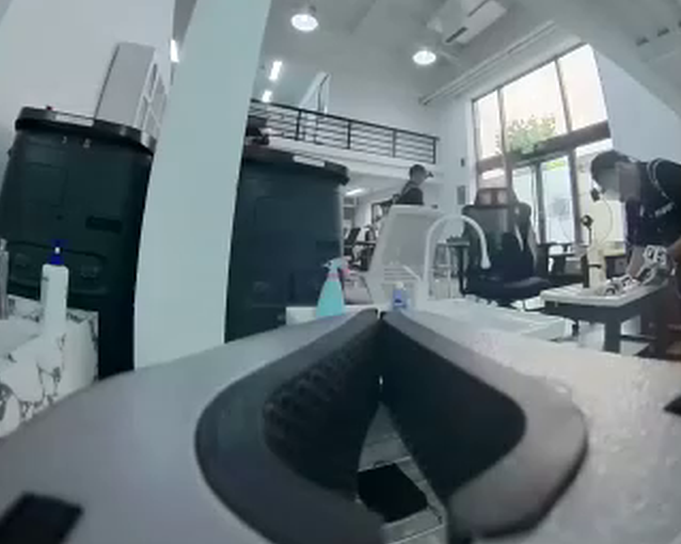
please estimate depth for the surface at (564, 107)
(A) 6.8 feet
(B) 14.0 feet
(B) 14.0 feet

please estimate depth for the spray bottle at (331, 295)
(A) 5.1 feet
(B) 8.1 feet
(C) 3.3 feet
(C) 3.3 feet

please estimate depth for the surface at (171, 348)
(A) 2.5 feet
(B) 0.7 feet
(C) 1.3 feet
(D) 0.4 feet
(A) 2.5 feet

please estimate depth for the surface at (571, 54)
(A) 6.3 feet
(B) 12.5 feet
(B) 12.5 feet

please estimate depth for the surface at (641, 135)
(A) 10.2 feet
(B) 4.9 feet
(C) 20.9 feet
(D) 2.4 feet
(A) 10.2 feet

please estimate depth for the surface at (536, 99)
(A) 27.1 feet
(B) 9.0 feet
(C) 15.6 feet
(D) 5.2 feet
(C) 15.6 feet

